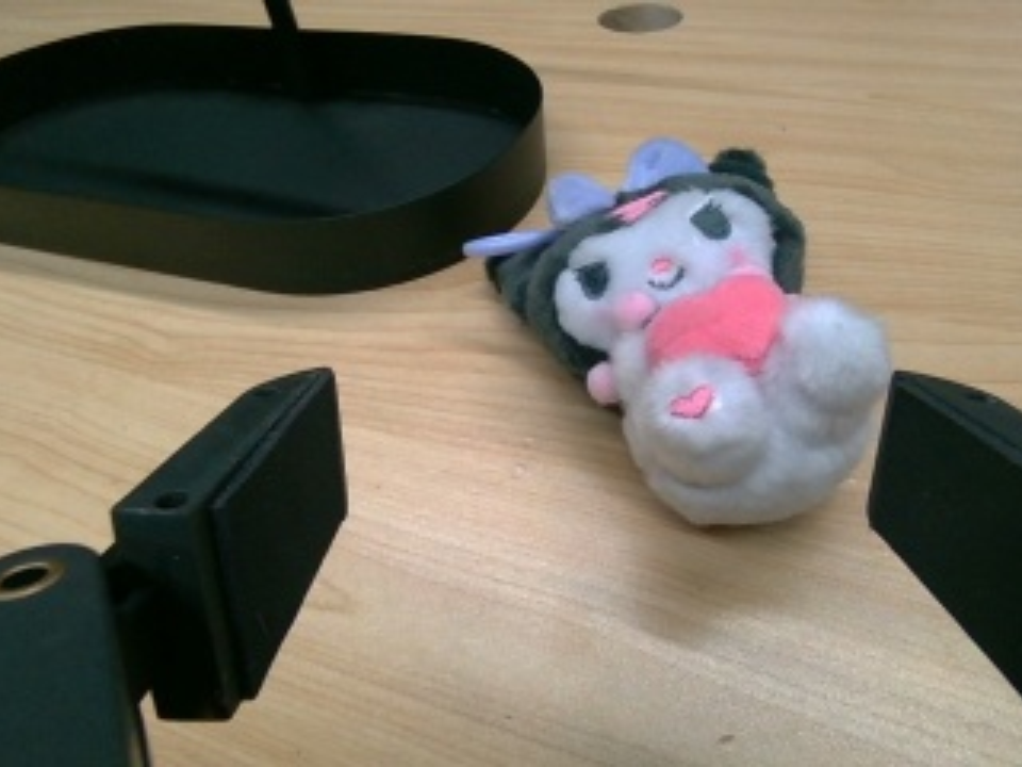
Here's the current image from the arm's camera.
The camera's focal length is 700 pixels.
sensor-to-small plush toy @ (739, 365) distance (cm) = 13.5
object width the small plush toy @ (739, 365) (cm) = 6.5
